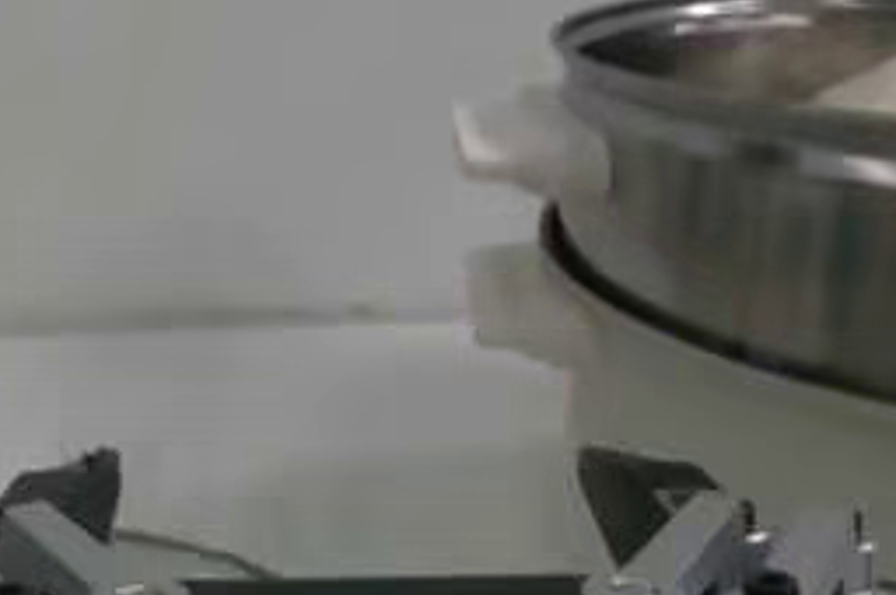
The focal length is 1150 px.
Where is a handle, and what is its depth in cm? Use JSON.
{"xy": [530, 145], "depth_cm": 37.1}
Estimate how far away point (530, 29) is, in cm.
67.7
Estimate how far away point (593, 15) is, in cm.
45.2
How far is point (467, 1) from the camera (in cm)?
67.2
